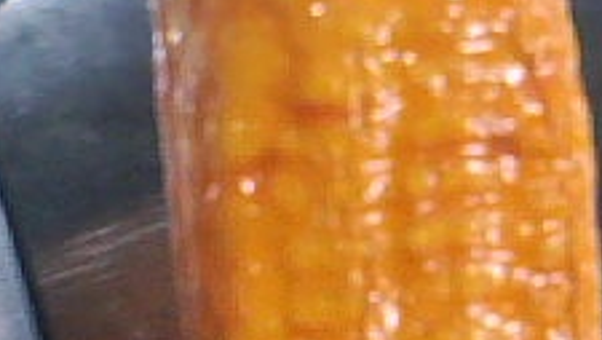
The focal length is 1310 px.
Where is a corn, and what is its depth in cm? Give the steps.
Position in the image: (373, 111)
Edges: (175, 242), (593, 199)
Size in pixels = sqrt((593 - 175)^2 + (242 - 199)^2) = 420 px
True size ≈ 3.3 cm
Depth = focal length * true size / size in pixels = 1310 * 3.3 / 420 = 10.3 cm
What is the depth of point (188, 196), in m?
0.101
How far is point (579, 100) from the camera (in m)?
0.103
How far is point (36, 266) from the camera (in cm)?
20.2
